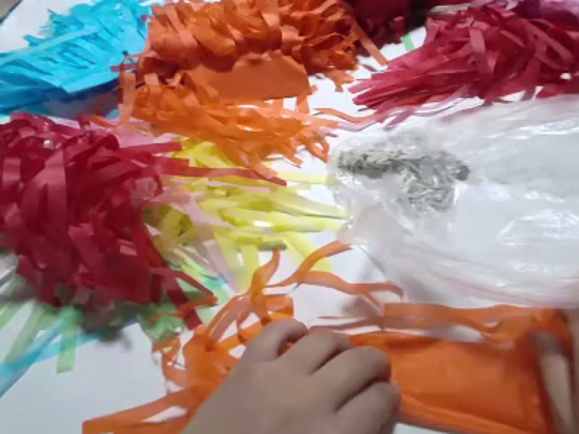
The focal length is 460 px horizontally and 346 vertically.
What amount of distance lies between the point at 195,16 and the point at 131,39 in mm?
87

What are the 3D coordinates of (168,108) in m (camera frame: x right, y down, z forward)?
(-0.098, -0.115, 0.358)

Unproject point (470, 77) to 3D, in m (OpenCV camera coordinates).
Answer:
(0.163, -0.164, 0.384)

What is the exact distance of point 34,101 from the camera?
45.7 cm

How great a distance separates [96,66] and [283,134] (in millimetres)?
216

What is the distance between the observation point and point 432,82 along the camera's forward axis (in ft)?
1.275

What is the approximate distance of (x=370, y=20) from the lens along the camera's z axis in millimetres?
398

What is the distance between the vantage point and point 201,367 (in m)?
0.323

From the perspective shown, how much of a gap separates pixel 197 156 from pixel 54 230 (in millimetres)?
119

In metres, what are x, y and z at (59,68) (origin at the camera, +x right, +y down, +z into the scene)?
(-0.225, -0.190, 0.422)

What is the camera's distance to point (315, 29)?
0.403 metres

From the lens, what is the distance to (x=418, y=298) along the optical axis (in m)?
0.327

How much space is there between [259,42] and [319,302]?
0.976 ft

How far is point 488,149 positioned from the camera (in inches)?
14.09

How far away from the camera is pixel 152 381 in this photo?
337 mm

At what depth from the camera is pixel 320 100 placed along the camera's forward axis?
0.414 meters
